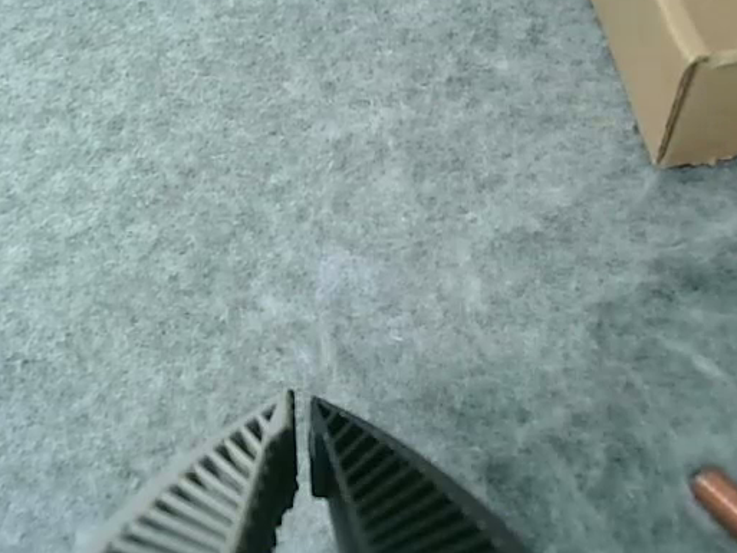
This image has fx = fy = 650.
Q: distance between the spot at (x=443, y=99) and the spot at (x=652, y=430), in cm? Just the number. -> 11.3
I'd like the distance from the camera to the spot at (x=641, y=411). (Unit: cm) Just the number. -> 15.4
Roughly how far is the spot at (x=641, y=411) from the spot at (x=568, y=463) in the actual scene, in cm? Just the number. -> 2.2
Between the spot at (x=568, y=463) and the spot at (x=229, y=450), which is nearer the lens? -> spot at (x=229, y=450)
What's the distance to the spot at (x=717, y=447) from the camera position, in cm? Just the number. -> 14.8
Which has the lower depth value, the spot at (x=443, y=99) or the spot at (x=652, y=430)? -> spot at (x=652, y=430)
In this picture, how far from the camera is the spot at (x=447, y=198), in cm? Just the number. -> 18.7
